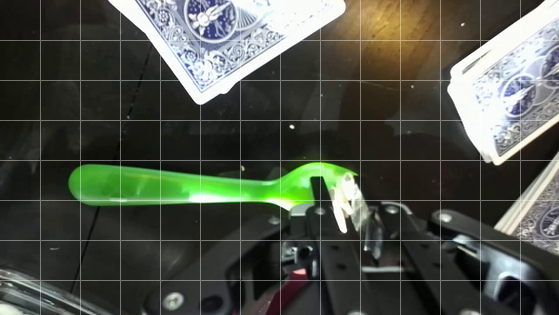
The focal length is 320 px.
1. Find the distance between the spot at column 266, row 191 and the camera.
approximately 17.6 cm
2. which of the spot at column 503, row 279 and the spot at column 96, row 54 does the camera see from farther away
the spot at column 96, row 54
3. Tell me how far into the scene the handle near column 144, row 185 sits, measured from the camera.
approximately 16.5 cm
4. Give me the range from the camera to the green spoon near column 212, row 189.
approximately 17.0 cm
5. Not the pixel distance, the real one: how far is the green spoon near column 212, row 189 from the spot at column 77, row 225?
approximately 7.7 cm
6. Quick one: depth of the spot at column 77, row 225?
approximately 17.4 cm
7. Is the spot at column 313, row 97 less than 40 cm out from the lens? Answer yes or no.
yes
